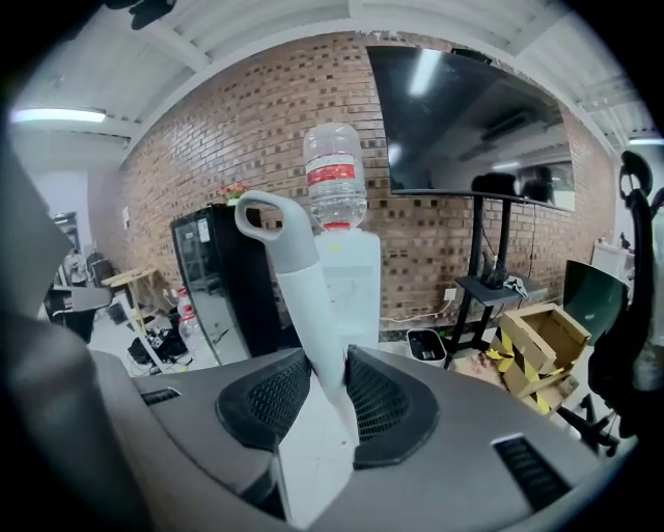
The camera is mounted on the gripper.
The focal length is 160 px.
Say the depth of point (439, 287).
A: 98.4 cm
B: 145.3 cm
A: 98.4 cm
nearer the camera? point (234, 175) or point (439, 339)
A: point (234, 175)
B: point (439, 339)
B: point (439, 339)
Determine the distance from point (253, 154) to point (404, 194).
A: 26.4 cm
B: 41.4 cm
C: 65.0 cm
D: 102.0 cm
D: 102.0 cm
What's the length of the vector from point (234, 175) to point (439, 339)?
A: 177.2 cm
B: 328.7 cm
A: 177.2 cm
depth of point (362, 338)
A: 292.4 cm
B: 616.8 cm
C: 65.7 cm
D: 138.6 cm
C: 65.7 cm
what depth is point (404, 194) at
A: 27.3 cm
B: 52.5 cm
B: 52.5 cm
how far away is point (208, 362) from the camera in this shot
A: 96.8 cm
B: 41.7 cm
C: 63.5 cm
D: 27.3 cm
A: 96.8 cm
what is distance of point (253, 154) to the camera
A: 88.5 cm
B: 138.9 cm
A: 88.5 cm
